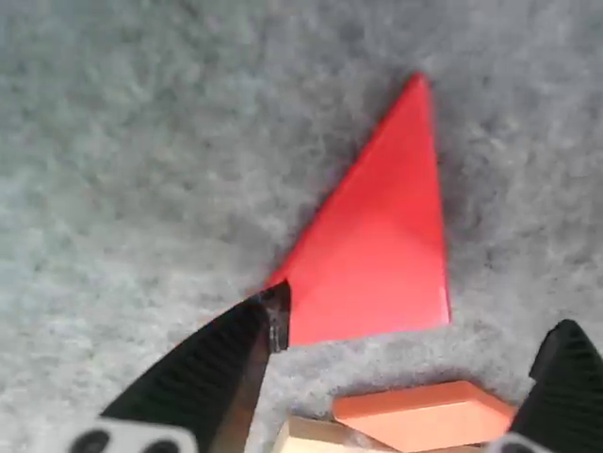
Depth estimate for the spot at pixel (376,358), please. I need it in m. Answer: 0.141
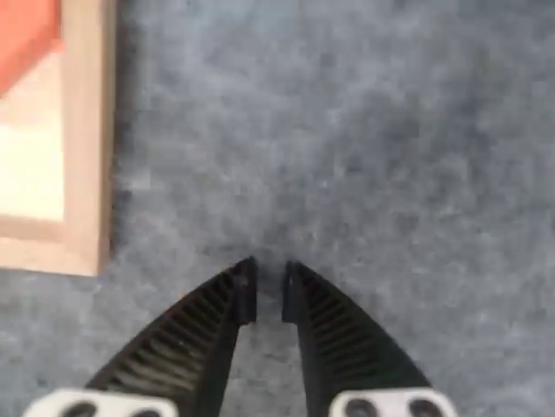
Depth estimate for the spot at pixel (279,12), please. I need it in m. Answer: 0.099
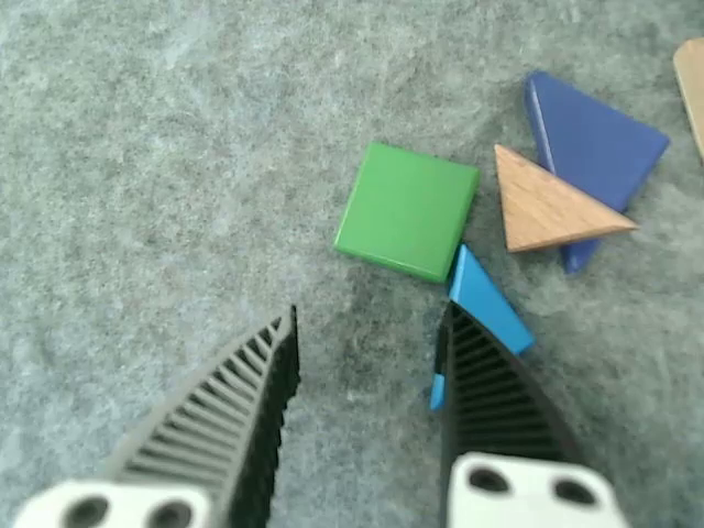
Depth estimate for the spot at pixel (172,161), please. I need it in m. Answer: 0.154
